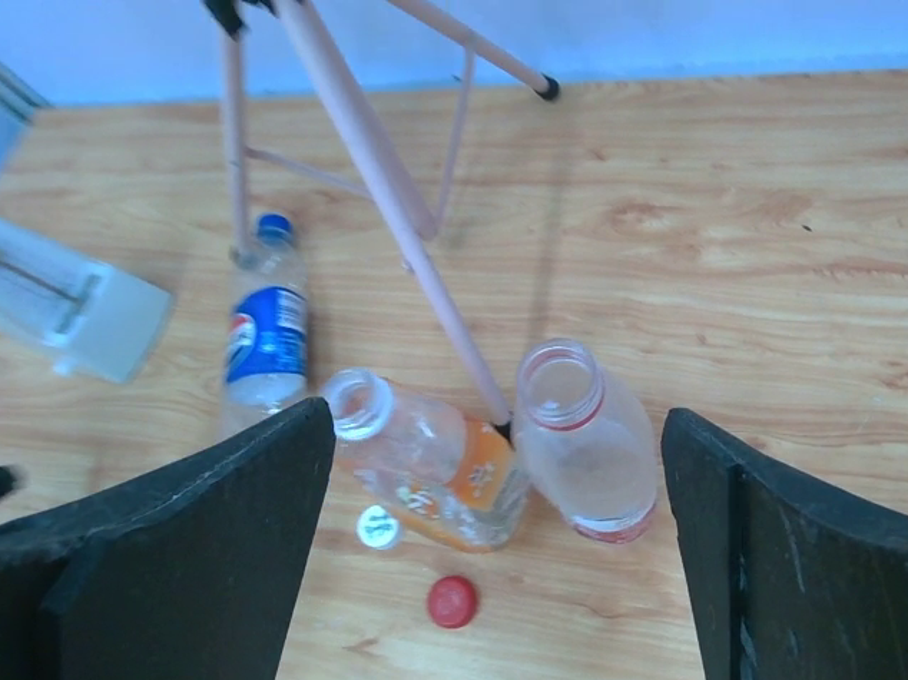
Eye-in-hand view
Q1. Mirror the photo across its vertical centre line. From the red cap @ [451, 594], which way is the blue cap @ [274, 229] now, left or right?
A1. right

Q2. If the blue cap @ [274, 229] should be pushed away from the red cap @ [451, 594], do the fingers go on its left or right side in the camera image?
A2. right

